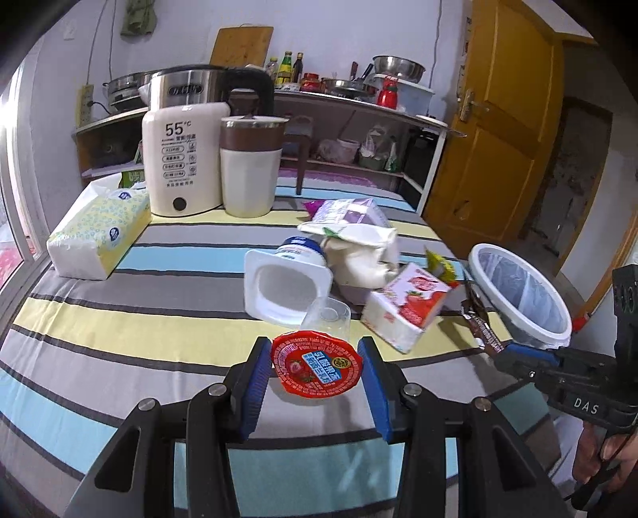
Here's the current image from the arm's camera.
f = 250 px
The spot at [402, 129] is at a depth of 114.9 cm.
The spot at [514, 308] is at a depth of 24.3 cm.
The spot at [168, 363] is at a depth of 14.6 cm.
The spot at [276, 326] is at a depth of 19.2 cm.
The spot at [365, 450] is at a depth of 12.2 cm.
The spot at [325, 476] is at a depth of 10.8 cm.
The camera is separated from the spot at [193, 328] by 17.5 cm.
